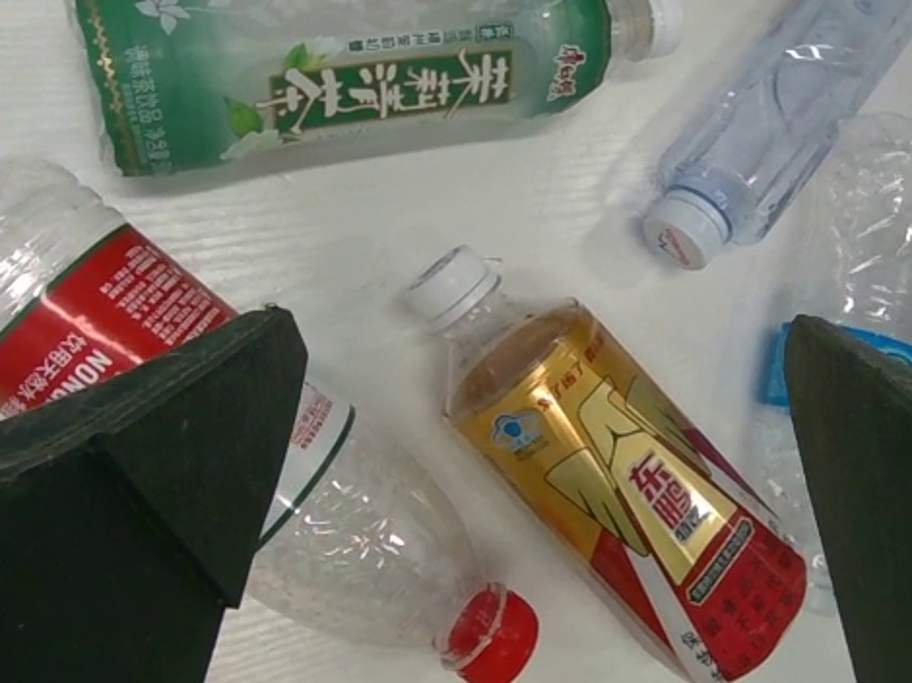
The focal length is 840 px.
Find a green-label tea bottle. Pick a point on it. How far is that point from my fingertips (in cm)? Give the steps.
Where the fingertips would meet: pixel (539, 328), depth ≈ 14.9 cm
Green-label tea bottle: pixel (249, 61), depth ≈ 25.2 cm
Ahead = object depth − fingertip depth = 25.2 − 14.9 = 10.3 cm
Right of the fingertips ≈ -9.0 cm
Down from the fingertips ≈ -6.9 cm
Straight-line distance = √(ahead² + right² + down²) = √(10.3² + (-9.0)² + (-6.9)²) = 15.3 cm
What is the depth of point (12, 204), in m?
0.227
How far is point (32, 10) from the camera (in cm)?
28.3
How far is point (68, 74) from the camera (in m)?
0.285
